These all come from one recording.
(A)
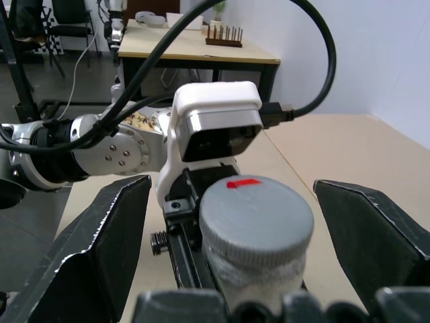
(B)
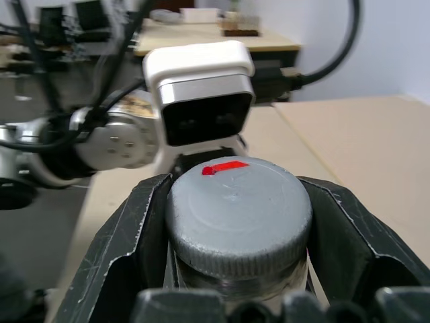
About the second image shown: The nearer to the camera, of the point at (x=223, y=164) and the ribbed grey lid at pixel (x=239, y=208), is the ribbed grey lid at pixel (x=239, y=208).
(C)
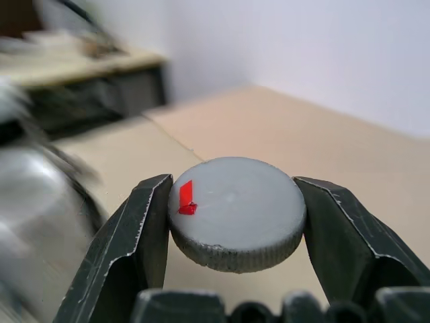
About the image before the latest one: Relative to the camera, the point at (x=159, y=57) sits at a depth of 4.5in.
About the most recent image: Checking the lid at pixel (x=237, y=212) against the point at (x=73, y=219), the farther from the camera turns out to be the point at (x=73, y=219).
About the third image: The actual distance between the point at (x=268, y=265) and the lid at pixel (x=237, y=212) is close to 0.7in.
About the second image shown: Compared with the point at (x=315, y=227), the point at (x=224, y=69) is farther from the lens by 1.4in.
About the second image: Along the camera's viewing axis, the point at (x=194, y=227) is 3.0in out.
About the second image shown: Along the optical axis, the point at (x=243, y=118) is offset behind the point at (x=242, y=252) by 2.3in.
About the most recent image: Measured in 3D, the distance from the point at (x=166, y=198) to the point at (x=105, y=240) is 1.1in.
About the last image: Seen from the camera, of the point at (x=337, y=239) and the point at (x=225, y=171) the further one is the point at (x=225, y=171).
